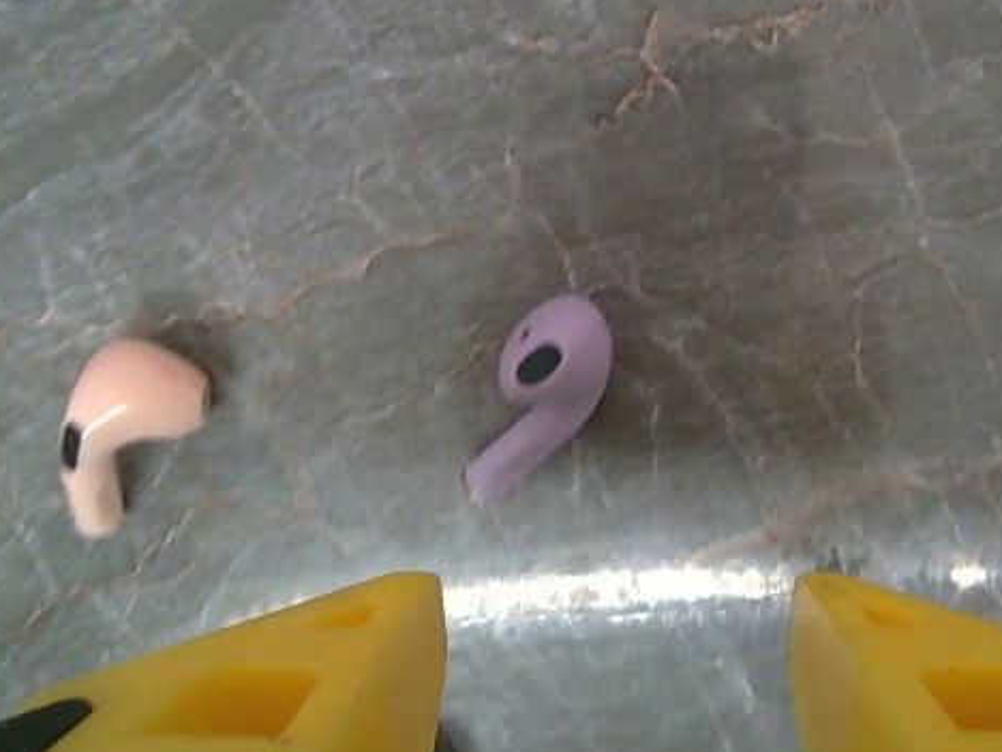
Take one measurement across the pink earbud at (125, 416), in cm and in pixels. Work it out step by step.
True size ≈ 2.4 cm
Endpoints: (65, 490), (177, 354)
Apparent size = √((177 − 65)² + (490 − 354)²) = 176 px
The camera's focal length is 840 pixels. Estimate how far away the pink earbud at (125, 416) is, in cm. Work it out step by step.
Distance from the camera = focal length × true size / apparent size = 840 × 2.4 / 176 = 11.5 cm
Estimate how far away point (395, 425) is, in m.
0.12
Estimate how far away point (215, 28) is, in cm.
11.1
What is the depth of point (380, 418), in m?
0.12
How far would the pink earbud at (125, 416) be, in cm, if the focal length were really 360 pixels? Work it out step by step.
Distance from the camera = focal length × true size / apparent size = 360 × 2.4 / 176 = 4.9 cm
